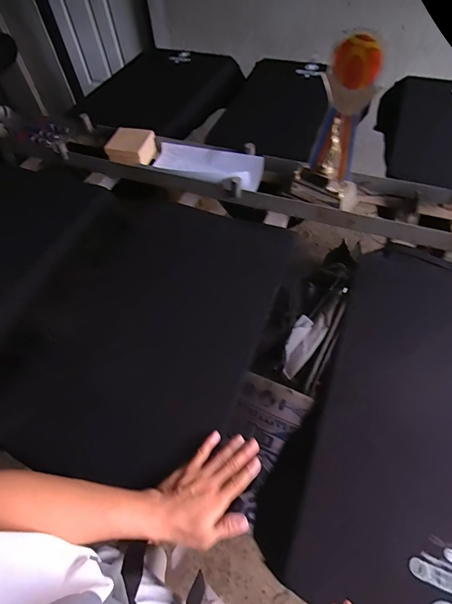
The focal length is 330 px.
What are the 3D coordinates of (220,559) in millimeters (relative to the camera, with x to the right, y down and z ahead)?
(-22, 926, 1177)

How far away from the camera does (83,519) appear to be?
0.399 meters

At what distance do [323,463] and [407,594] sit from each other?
0.180m

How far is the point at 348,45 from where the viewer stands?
632 mm

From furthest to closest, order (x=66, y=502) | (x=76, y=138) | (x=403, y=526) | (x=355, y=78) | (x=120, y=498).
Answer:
(x=76, y=138) > (x=355, y=78) > (x=403, y=526) > (x=120, y=498) > (x=66, y=502)

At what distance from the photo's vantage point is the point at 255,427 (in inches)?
41.51

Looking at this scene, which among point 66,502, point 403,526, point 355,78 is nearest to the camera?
point 66,502

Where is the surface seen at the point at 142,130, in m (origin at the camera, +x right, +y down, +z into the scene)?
(-0.260, -0.533, 1.018)

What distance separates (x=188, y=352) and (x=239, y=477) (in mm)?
602

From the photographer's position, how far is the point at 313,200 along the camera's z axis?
0.849 m

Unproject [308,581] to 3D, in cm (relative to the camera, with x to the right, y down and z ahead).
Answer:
(10.9, 36.9, 43.2)

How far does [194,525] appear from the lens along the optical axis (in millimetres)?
446

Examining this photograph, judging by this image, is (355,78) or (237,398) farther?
(237,398)

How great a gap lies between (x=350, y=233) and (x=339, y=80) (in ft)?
5.035

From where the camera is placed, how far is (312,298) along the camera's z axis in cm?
147.6

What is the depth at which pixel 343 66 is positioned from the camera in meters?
0.661

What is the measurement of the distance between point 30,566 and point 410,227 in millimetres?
904

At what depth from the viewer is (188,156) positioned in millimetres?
1055

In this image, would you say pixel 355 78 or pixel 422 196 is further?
pixel 422 196

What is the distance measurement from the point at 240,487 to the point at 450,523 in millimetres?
321

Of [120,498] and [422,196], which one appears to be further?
[422,196]

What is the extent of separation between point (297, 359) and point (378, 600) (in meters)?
0.894

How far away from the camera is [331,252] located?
1840mm
